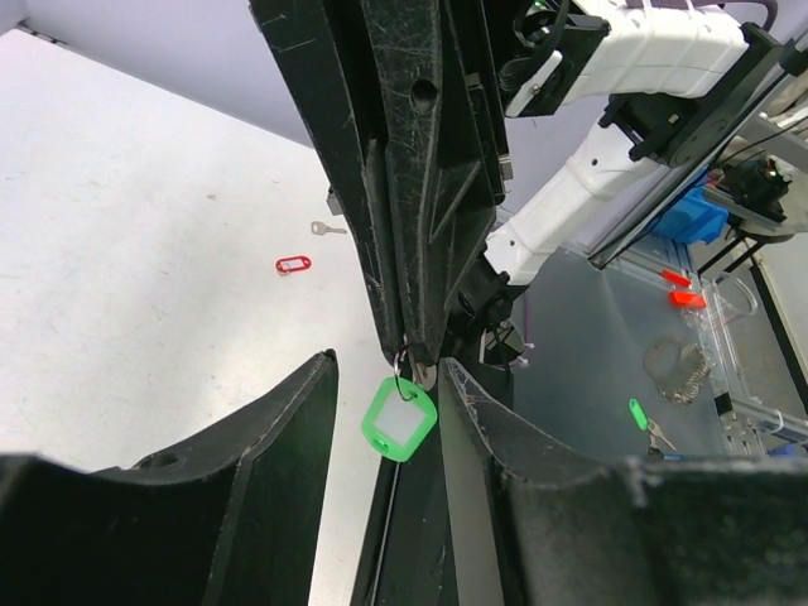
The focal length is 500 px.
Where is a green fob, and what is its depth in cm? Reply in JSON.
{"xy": [397, 423], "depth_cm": 16.3}
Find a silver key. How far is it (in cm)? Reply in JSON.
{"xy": [318, 227], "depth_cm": 72.6}
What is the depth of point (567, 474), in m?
0.065
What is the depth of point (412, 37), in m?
0.143
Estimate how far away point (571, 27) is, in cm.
26.8
